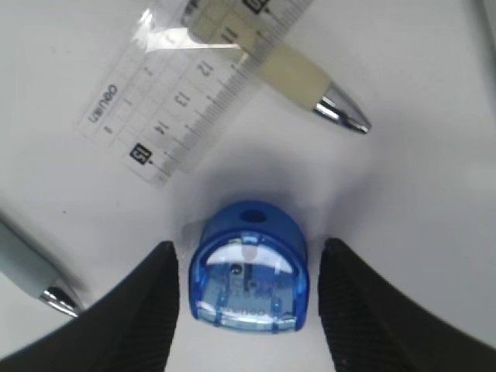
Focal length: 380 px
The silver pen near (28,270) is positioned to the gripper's left.
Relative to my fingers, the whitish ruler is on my left.
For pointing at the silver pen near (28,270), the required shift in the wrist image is down.
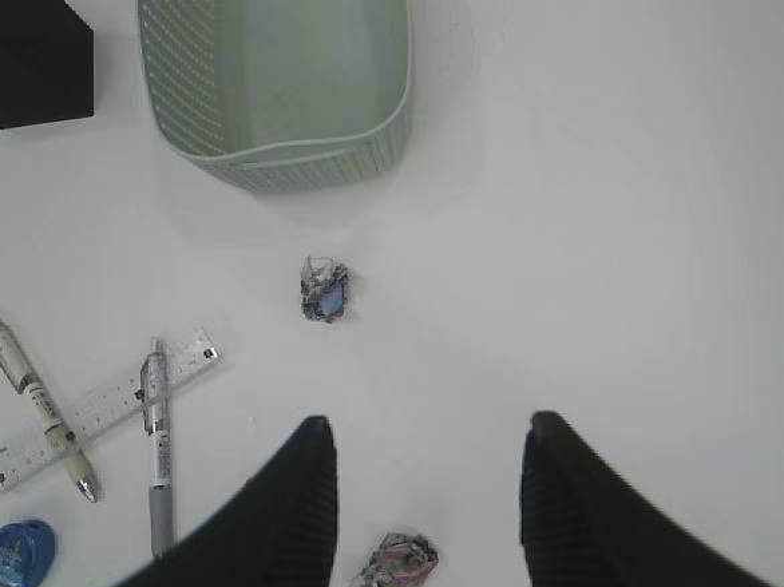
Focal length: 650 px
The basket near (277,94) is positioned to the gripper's left.
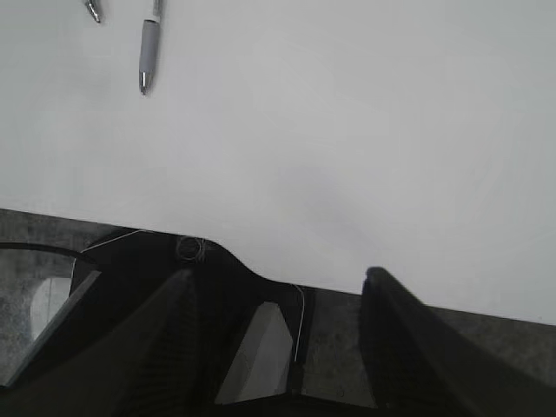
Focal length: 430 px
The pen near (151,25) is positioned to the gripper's left.
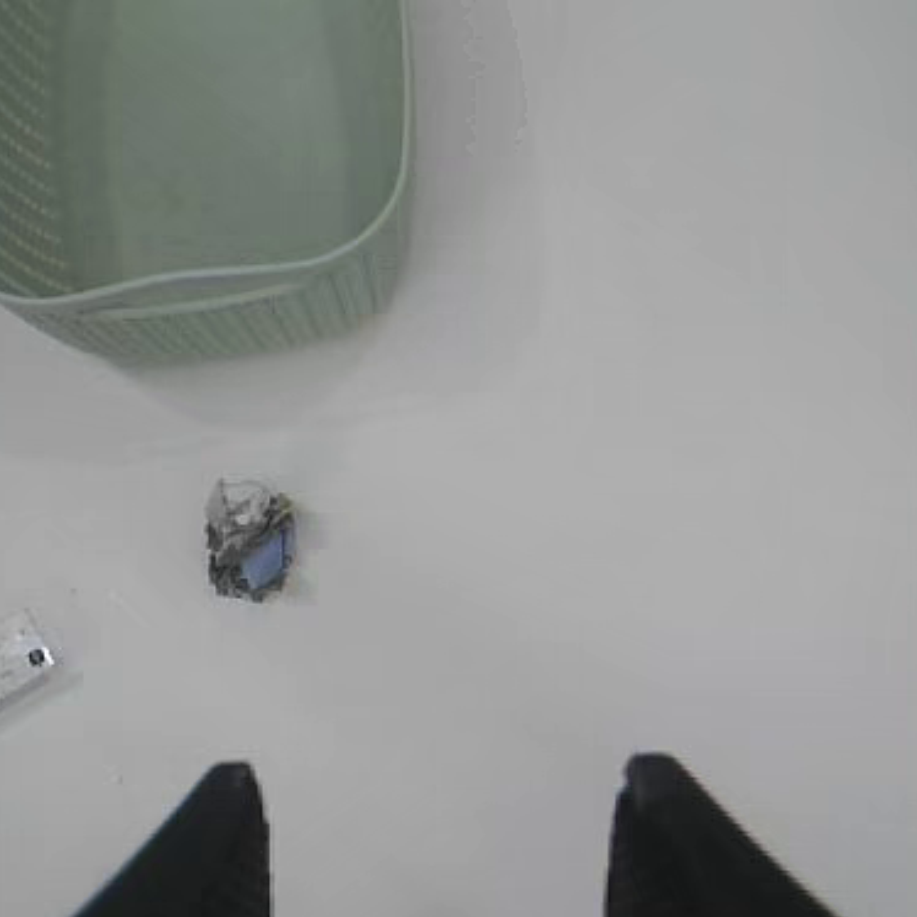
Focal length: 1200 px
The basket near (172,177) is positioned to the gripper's left.
